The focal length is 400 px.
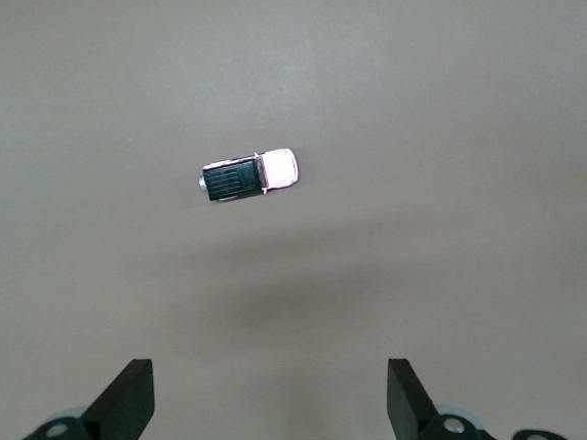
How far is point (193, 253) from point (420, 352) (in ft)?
1.250

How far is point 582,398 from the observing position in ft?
2.089

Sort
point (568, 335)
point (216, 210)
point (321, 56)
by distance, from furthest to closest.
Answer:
point (568, 335), point (216, 210), point (321, 56)

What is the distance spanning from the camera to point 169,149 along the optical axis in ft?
1.838

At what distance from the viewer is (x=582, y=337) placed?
2.023ft

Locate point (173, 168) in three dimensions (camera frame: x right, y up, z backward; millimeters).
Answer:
(-170, 73, -566)

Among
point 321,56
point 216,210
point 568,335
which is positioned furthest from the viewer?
point 568,335

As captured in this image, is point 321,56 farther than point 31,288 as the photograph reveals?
No

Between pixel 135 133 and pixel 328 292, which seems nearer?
pixel 135 133

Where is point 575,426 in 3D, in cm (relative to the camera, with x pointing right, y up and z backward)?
(46.2, -33.8, -64.6)

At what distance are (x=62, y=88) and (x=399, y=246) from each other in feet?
1.721

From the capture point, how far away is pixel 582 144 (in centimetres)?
55.9

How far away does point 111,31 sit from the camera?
0.527m

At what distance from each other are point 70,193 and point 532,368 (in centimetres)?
75.4

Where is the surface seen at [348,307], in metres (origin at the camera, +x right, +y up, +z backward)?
(0.083, -0.133, -0.605)

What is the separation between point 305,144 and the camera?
55.9cm

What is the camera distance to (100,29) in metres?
0.526

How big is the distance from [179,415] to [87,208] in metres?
0.357

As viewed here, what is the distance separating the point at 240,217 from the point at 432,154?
0.289 m

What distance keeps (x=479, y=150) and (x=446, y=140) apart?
1.98 inches

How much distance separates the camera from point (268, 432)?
0.646 meters

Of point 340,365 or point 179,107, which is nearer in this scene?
point 179,107

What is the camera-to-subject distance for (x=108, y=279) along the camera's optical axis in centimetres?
59.5
